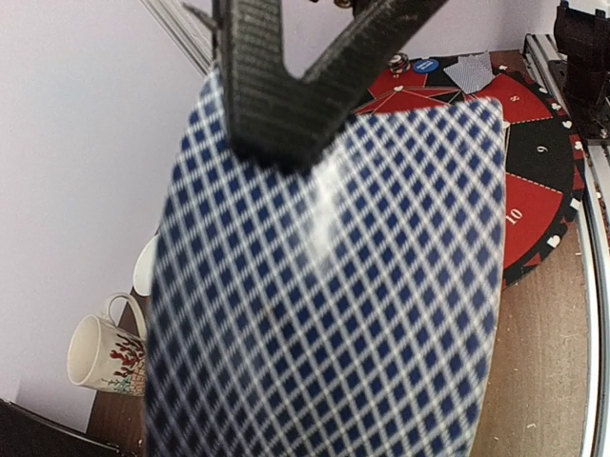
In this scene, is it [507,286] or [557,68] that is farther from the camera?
[557,68]

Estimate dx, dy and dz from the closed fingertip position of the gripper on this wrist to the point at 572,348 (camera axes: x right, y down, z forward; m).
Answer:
(0.235, 0.049, 0.122)

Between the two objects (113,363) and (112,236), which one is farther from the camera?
(112,236)

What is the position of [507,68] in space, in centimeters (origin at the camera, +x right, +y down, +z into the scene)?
(32.3, -28.4, 41.8)

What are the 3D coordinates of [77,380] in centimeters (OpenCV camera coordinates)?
(-28.9, 17.4, 29.0)

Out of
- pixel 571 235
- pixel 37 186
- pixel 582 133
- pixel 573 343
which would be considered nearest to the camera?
pixel 573 343

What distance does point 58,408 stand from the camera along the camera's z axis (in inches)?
15.37

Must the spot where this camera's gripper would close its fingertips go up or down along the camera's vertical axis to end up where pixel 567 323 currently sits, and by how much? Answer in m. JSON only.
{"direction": "down", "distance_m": 0.028}

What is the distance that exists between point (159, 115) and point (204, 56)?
0.21m

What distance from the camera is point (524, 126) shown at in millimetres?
352

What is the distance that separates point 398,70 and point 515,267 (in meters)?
0.42

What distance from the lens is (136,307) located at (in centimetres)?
39.3

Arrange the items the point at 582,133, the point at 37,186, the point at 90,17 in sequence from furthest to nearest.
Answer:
the point at 90,17, the point at 37,186, the point at 582,133

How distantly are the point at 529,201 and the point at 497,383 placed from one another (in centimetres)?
20.0

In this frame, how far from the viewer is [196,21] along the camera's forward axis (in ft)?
2.02

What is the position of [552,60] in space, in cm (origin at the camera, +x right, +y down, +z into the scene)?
(39.5, -29.5, 37.5)

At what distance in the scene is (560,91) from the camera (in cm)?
34.6

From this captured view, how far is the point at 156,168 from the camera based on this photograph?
2.038 feet

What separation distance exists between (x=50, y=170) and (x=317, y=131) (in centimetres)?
59.6

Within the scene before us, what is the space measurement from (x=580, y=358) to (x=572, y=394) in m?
0.03

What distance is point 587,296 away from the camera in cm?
22.9

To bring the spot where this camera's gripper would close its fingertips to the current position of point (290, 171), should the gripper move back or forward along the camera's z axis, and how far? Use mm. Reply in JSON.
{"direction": "back", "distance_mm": 38}

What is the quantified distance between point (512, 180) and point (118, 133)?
67.6cm

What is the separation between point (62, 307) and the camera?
0.43 metres

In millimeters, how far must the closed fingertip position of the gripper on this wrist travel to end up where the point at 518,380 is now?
238

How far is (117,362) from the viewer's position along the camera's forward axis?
308 millimetres

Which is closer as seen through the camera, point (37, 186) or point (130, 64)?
point (37, 186)
